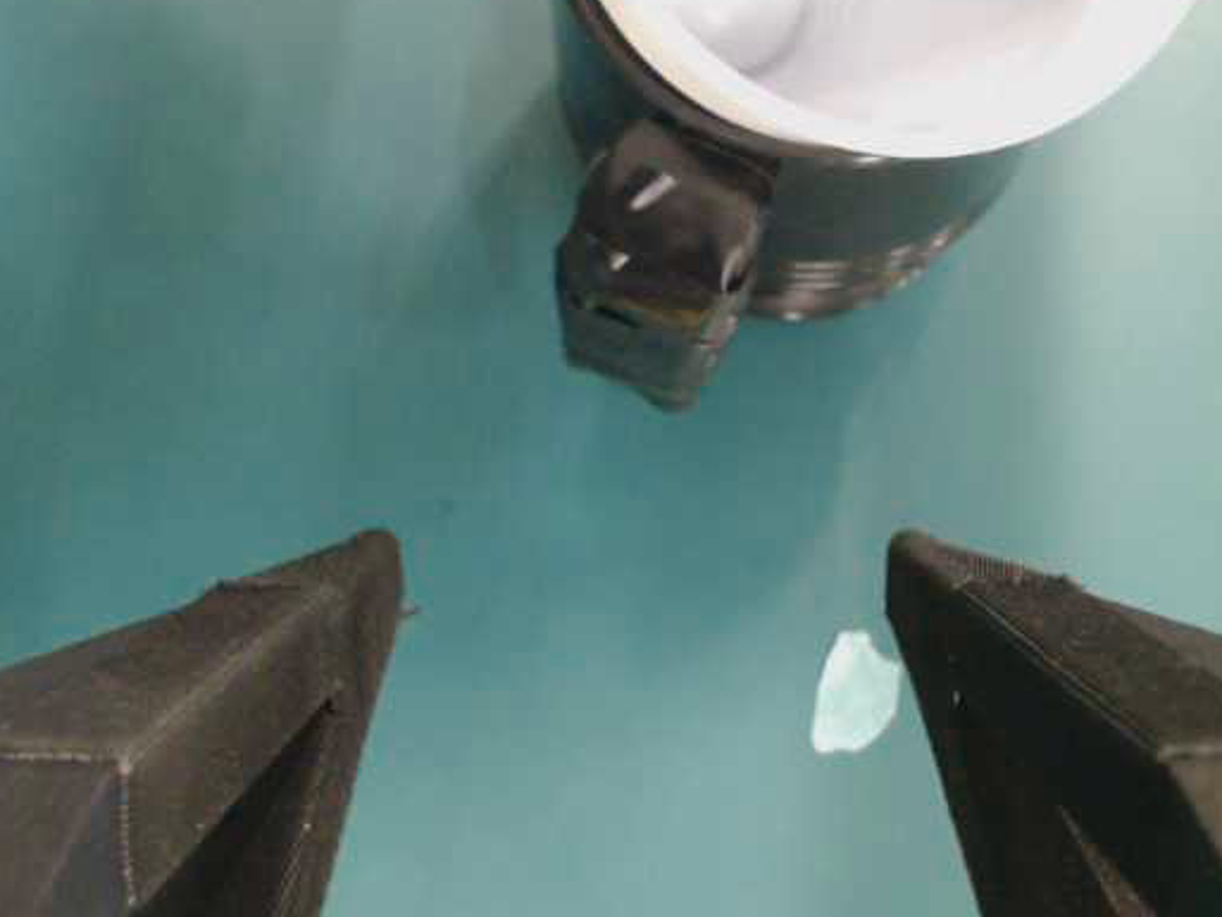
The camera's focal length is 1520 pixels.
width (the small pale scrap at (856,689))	12 mm
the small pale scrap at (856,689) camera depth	232 mm
